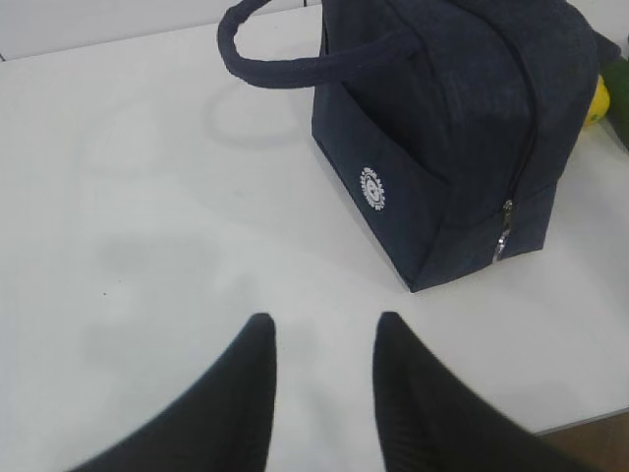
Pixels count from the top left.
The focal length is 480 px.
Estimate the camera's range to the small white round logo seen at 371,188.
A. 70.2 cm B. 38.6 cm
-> B
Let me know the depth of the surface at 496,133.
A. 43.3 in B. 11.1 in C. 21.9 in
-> B
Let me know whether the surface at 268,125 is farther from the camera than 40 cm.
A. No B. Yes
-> B
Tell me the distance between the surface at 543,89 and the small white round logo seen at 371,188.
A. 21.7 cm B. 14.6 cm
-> B
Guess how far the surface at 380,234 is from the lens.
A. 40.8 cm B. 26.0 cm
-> A
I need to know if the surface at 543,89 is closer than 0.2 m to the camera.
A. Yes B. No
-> B
